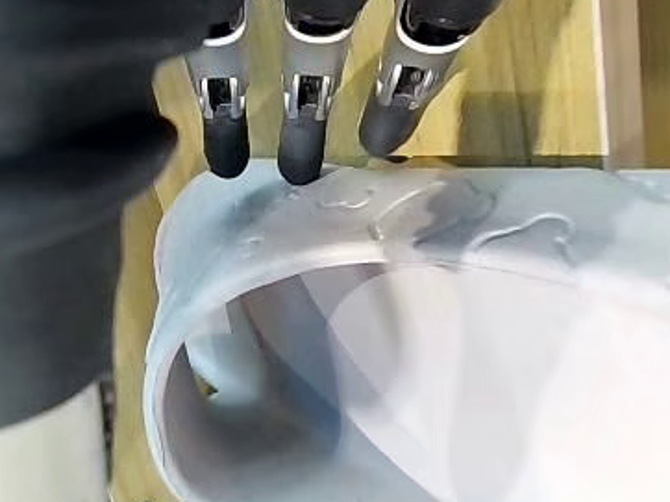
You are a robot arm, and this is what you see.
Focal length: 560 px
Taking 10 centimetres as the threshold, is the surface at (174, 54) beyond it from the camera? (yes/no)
No.
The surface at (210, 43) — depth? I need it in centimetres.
11.9 centimetres.
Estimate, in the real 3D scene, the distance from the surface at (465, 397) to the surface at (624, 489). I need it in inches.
1.5 inches.
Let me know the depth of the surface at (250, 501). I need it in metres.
0.172 metres.
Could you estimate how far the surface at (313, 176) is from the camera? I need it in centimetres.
16.3 centimetres.
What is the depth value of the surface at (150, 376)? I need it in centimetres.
14.5 centimetres.
